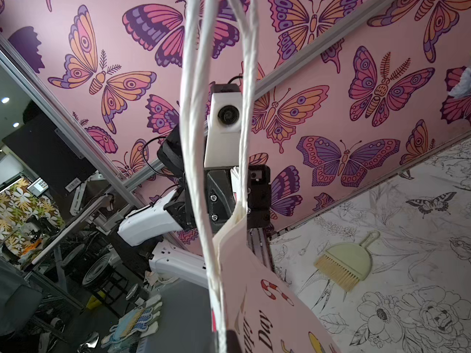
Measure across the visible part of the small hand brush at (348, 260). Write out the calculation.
Physical span ≈ 16.0 cm
Edges: (331, 279), (377, 231)
Apparent span = √((377 − 331)² + (279 − 231)²) = 66 px
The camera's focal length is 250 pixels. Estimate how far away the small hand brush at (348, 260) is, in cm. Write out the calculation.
Depth = focal length × physical span / apparent span = 250 × 16.0 / 66 = 60.6 cm
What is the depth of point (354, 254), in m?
0.59
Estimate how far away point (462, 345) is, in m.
0.38
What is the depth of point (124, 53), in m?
0.62
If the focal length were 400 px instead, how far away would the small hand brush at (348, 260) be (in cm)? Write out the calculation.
Depth = focal length × physical span / apparent span = 400 × 16.0 / 66 = 97.0 cm
